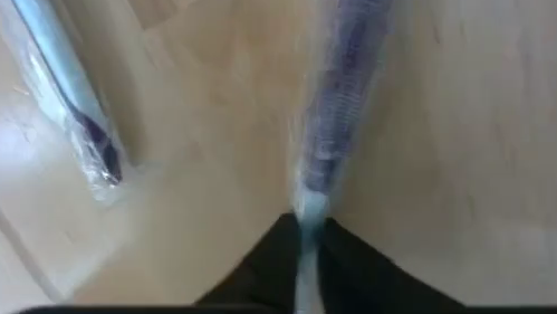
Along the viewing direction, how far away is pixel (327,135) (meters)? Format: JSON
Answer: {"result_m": 0.094}
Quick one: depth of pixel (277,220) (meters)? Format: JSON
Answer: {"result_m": 0.103}
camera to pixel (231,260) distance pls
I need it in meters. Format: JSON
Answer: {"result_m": 0.118}
